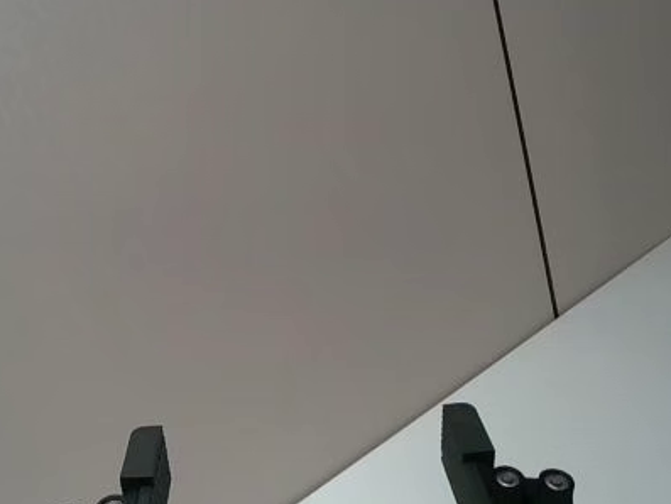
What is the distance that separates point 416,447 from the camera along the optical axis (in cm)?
42.5

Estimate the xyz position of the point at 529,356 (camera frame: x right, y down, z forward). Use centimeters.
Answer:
(13.6, 7.2, 48.5)

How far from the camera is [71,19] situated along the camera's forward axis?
0.290 metres

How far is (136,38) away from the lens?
30.8 cm

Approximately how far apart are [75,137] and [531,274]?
34.0 cm

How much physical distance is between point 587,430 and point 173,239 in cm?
26.7

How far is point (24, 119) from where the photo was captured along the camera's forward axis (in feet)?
0.935

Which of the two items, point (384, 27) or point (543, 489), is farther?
point (384, 27)

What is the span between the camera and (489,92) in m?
0.450

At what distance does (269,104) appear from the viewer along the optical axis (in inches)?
13.99

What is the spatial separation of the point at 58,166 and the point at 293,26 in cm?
14.7

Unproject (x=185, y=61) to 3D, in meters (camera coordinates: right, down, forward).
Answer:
(-0.075, -0.095, 0.324)

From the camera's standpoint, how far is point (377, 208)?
0.409 m

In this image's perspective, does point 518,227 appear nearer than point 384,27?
No

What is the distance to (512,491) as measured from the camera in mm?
155

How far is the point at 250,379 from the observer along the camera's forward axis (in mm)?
376

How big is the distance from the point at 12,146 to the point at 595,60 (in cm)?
41.9

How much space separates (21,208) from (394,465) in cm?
26.3

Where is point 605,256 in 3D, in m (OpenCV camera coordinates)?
(0.215, 0.002, 0.553)

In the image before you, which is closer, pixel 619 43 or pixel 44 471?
pixel 44 471

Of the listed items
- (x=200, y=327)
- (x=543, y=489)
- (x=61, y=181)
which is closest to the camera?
(x=543, y=489)

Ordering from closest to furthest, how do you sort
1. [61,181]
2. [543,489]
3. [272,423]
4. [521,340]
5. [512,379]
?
1. [543,489]
2. [61,181]
3. [272,423]
4. [512,379]
5. [521,340]

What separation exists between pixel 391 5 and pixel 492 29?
0.087 meters
